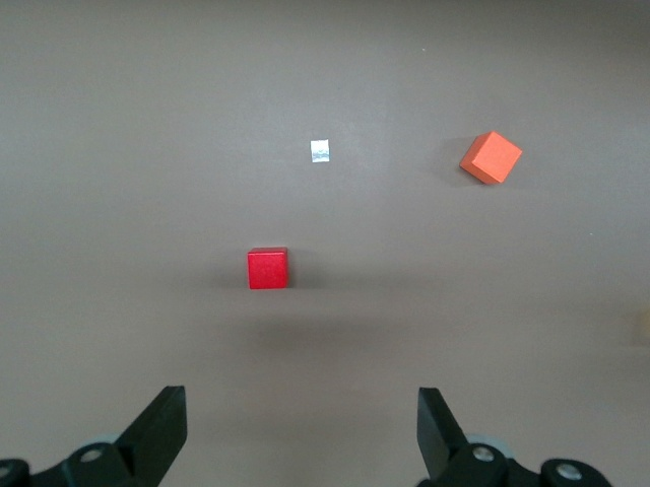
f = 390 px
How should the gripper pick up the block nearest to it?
Center the open fingers around the block, lower them on either side of it, and close gently on two opposite faces before lifting.

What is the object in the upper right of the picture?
It is an orange cube, turned at an angle.

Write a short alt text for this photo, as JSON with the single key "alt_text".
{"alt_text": "Two colored blocks and a small pale scrap on a plain gray surface, with two black gripper fingers at the bottom edge."}

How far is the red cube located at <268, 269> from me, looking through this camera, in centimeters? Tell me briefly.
Somewhere near 51.7 centimeters.

